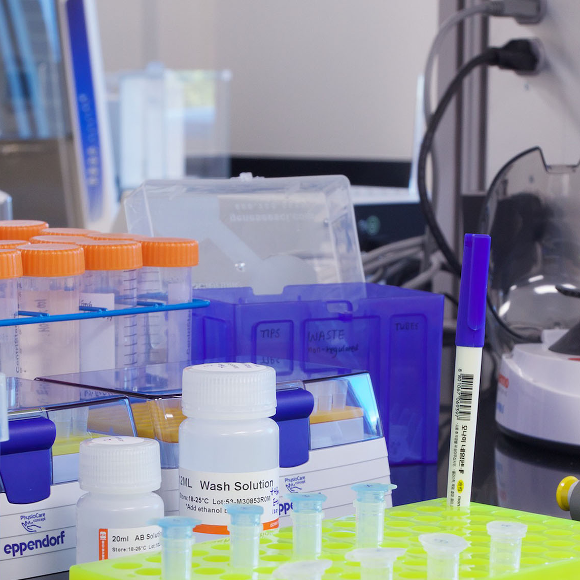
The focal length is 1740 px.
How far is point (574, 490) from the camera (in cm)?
72.2
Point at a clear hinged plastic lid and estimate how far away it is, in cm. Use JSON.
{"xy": [256, 228], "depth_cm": 95.0}
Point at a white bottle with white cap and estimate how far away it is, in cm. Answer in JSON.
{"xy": [228, 444], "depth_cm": 65.6}
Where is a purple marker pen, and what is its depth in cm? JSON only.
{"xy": [468, 366], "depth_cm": 69.8}
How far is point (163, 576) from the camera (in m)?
0.610
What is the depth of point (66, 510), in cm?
68.6
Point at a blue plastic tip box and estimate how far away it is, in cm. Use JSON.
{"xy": [340, 342], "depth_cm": 85.6}
